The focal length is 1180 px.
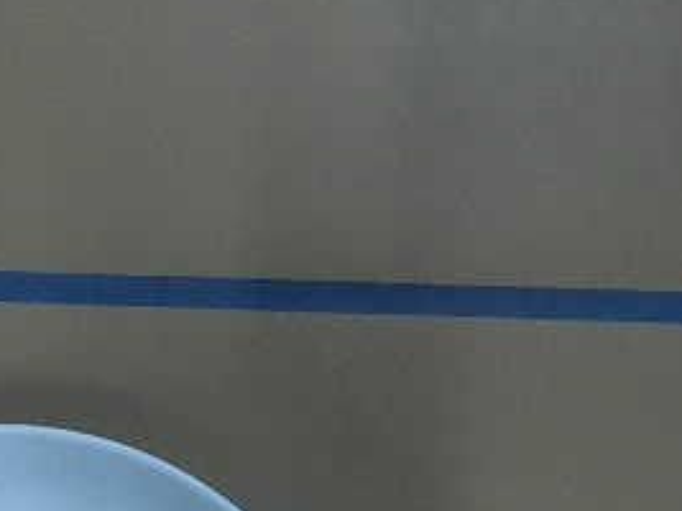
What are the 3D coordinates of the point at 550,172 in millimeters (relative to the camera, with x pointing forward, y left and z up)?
(376, -66, 26)

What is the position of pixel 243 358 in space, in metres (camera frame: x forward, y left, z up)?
(0.380, 0.031, -0.033)

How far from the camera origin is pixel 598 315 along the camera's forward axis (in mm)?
366

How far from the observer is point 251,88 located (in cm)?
39.4

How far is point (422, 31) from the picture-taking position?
1.278 ft

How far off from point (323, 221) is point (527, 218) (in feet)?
0.21

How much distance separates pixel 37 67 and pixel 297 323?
0.398 feet

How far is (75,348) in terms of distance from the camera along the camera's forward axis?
1.275 feet

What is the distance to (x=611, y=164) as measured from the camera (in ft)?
1.23

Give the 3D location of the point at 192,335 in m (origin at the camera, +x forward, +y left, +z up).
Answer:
(0.384, 0.047, -0.026)

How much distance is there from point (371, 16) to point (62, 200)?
11.7 cm

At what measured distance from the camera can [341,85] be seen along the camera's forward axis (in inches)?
15.37

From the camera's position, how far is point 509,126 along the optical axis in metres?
0.38

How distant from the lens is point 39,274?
1.291 ft

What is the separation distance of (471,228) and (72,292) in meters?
0.13

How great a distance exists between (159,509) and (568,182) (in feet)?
0.53

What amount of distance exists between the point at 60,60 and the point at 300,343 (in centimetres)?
12.3

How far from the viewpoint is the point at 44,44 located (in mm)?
407
